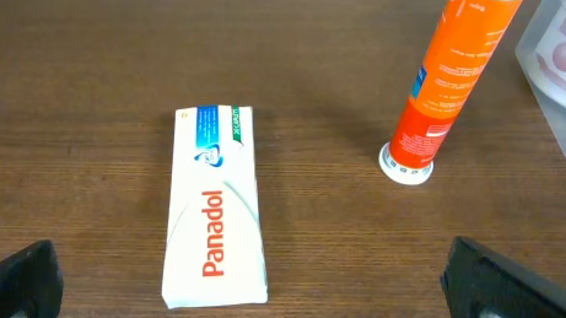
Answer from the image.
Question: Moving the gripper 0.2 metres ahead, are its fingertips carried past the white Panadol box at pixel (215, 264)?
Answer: yes

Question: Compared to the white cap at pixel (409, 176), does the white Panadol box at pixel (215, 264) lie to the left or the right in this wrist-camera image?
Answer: left

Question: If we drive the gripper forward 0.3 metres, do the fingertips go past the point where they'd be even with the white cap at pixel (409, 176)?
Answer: yes

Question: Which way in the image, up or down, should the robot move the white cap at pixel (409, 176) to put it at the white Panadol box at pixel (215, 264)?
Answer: down

